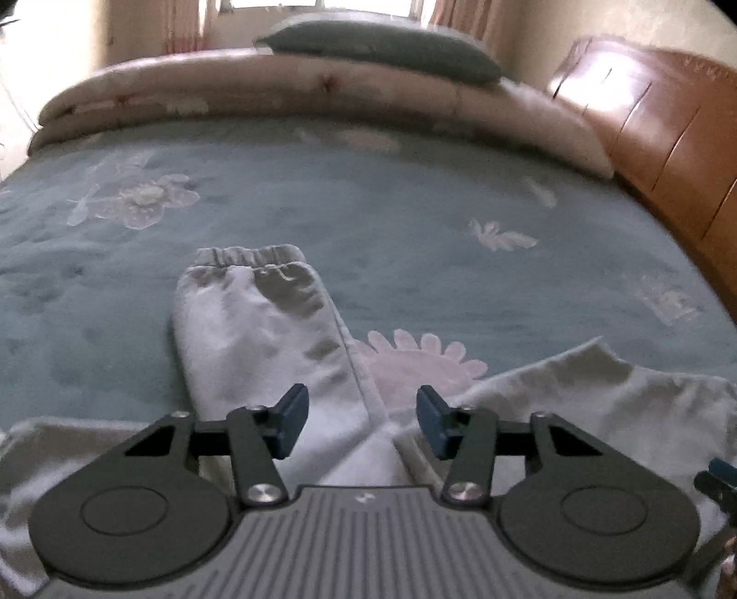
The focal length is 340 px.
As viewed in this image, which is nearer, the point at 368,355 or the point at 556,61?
the point at 368,355

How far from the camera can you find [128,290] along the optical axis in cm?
29.7

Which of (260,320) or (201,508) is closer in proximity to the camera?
(201,508)

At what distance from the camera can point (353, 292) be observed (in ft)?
1.126

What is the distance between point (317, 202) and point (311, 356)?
28.2cm

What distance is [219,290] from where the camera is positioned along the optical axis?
0.273m

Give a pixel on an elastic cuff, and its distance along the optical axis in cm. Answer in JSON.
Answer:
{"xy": [252, 258], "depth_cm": 30.4}

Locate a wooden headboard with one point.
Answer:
(669, 151)

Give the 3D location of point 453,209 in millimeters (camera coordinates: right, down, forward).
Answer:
(134, -155, 500)

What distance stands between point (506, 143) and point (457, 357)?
0.776 m

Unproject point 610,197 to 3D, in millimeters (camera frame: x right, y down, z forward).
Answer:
(700, -324, 756)

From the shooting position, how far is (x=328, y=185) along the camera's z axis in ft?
1.634

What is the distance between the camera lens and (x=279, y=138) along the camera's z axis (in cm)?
62.3

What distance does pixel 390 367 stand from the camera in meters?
0.286

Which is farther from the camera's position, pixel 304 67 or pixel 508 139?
pixel 508 139

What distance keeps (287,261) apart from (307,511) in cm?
27.6

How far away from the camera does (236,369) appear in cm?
22.3

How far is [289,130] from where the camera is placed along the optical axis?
664mm

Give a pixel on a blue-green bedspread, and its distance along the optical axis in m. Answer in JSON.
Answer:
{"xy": [369, 208], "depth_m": 0.465}

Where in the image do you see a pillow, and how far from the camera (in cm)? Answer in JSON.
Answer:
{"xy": [382, 47], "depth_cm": 68.0}

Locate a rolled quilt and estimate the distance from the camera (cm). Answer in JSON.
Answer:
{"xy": [300, 93], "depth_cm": 69.7}

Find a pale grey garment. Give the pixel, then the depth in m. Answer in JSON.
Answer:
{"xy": [258, 340], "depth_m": 0.244}

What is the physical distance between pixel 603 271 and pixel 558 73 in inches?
54.94
